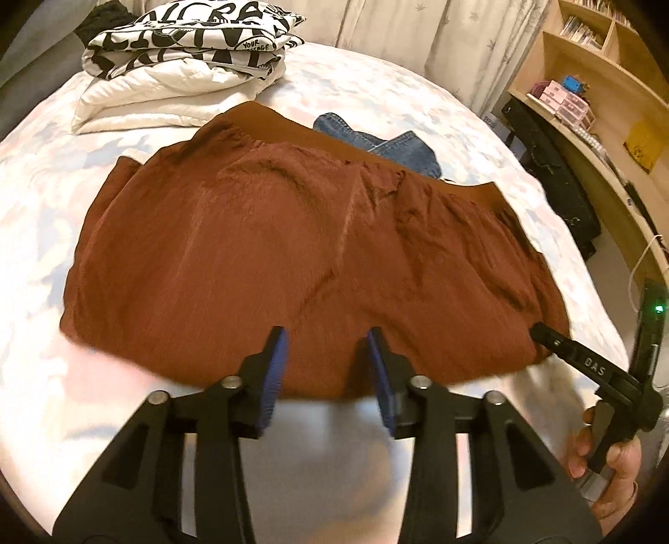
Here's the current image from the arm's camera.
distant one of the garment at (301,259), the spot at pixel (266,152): spot at pixel (266,152)
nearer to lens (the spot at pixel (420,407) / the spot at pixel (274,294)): spot at pixel (420,407)
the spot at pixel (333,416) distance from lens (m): 0.135
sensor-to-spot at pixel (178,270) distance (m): 0.142
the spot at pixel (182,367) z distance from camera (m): 0.114
